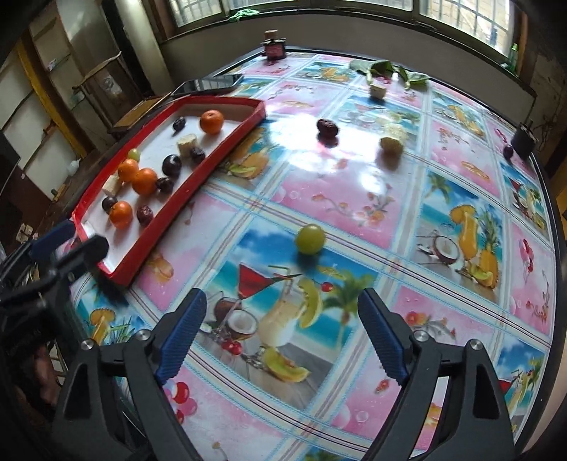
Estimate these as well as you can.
**Let's figure out how wide the green grape is. Answer in a sentence.**
It's about 0.023 m across.

**Which one is closer to the lens, the green grape or the small bottle, in this image? Answer in a sentence.**
The green grape is closest.

**dist the dark date at (326, 126) to the phone at (208, 85)? Tell me briefly.**
Around 0.325 m.

**Out of the dark date and the red-rimmed white tray, which is closer in? Answer in a sentence.**
It's the red-rimmed white tray.

